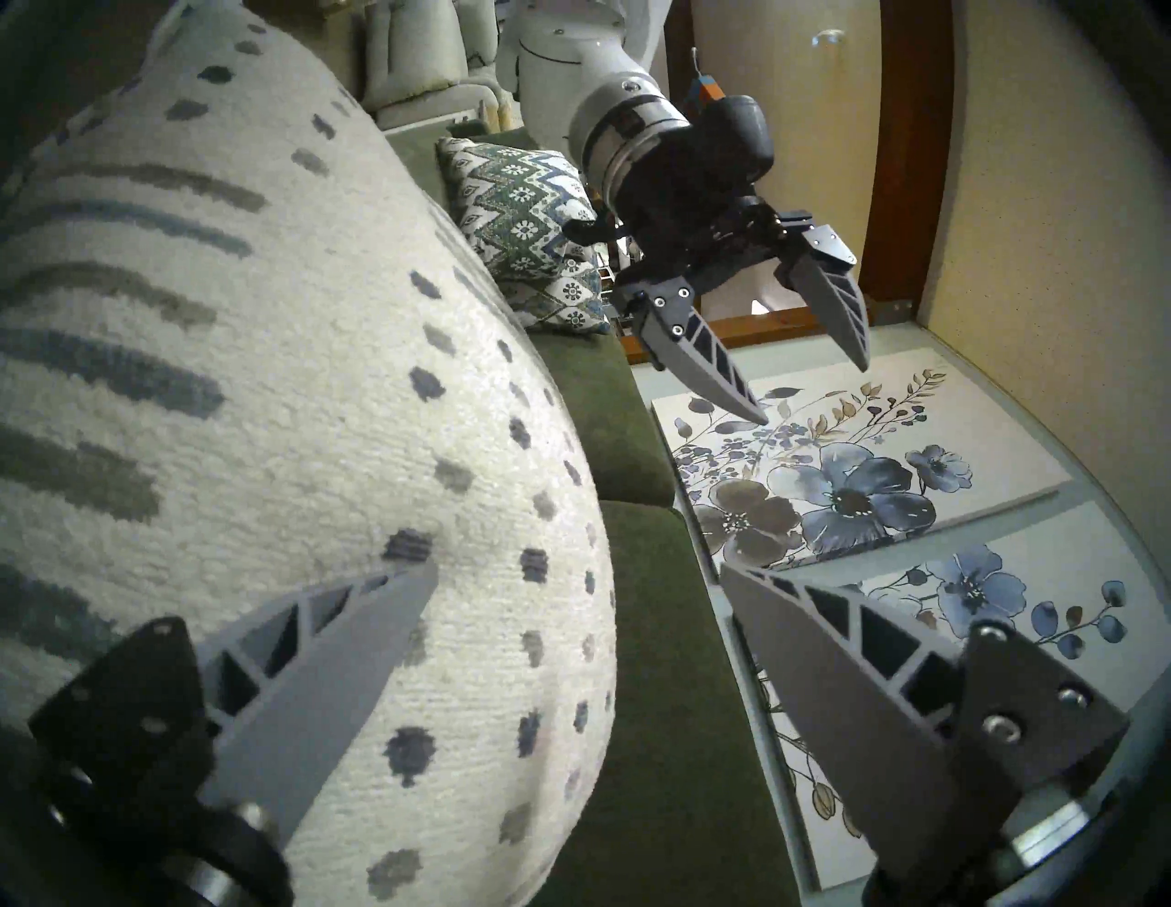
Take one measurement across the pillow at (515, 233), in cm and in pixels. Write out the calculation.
True size ≈ 32.4 cm
Edges: (514, 280), (517, 149)
Size in the image = sqrt((517 - 514)^2 + (280 - 149)^2) = 131 px
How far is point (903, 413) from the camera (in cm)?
142.3
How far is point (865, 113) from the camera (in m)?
1.872
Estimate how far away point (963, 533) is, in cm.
105.6
